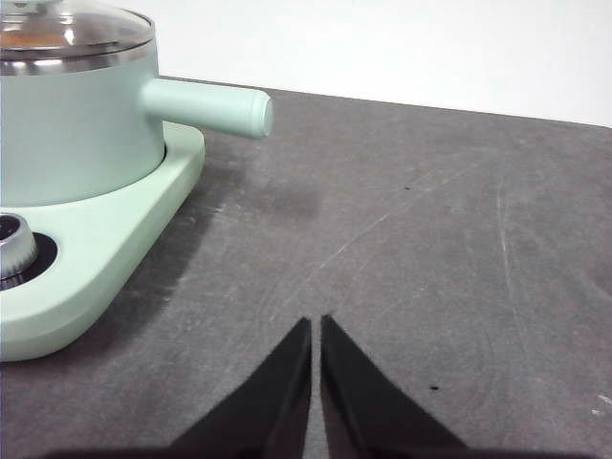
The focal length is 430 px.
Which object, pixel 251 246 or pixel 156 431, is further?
pixel 251 246

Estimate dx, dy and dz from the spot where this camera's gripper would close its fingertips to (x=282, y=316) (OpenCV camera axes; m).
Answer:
(-0.022, 0.029, 0.164)

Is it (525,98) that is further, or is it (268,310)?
(525,98)

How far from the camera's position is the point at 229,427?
71 mm

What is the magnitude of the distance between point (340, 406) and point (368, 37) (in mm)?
664

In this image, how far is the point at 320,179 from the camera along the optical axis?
0.455 meters

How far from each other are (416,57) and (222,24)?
30.3 cm

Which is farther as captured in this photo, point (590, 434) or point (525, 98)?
point (525, 98)

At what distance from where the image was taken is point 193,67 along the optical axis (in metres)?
0.704

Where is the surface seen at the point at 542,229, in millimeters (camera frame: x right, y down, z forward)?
(218, 1, 412)

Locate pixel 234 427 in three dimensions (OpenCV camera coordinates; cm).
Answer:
(-1.3, 3.3, 7.1)

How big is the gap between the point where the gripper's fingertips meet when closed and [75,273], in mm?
159

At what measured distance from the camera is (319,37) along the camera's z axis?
66.5 centimetres

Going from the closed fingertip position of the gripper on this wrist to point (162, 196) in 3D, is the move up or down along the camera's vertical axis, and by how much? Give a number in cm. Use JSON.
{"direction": "up", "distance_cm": 5.1}

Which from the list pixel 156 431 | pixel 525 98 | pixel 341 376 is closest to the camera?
pixel 341 376

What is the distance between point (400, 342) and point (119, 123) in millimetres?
227

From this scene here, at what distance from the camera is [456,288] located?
1.074 ft

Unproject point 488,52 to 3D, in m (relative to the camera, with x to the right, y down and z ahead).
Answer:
(0.263, -0.266, 0.655)

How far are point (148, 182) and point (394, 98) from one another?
1.642 ft

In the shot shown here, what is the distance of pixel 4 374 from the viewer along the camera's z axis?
231 millimetres

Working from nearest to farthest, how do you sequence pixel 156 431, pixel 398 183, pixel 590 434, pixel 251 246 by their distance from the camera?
pixel 156 431 → pixel 590 434 → pixel 251 246 → pixel 398 183

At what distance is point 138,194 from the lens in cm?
29.0

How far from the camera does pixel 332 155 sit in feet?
1.673

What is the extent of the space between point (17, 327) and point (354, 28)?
60.7 cm

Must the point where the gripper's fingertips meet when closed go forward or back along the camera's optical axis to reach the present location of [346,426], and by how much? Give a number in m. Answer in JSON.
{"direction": "back", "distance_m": 0.043}

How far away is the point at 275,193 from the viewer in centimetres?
42.1

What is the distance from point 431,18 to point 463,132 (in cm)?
17.9
